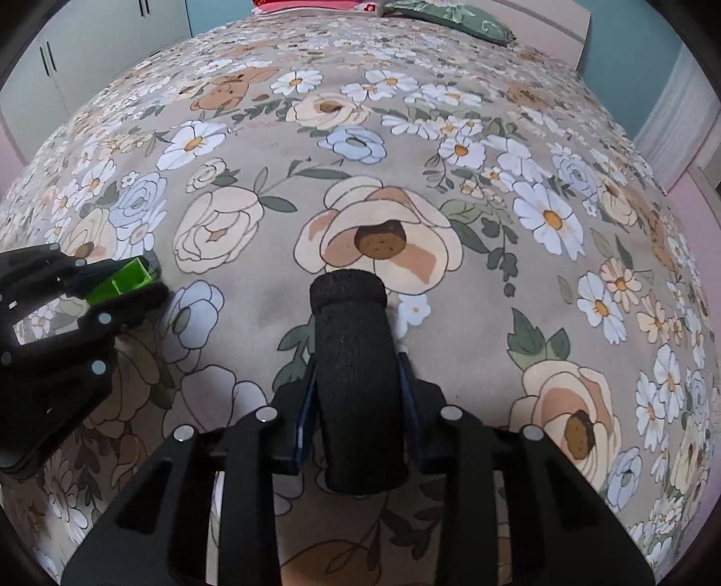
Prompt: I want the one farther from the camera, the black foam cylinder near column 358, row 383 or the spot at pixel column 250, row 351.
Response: Looks like the spot at pixel column 250, row 351.

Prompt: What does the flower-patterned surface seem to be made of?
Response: It seems to be made of fabric.

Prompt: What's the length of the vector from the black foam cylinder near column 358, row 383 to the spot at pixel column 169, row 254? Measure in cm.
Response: That's roughly 13.9 centimeters.

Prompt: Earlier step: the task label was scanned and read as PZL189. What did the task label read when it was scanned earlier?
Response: The task label read PZL189.

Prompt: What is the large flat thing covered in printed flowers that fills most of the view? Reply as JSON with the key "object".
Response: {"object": "bed with a floral cover"}

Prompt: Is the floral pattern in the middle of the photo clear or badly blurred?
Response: The floral pattern in the middle of the photo is clear enough to make out the petals and leaves.

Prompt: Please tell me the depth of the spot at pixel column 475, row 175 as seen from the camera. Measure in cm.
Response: Looks like 18.5 centimeters.

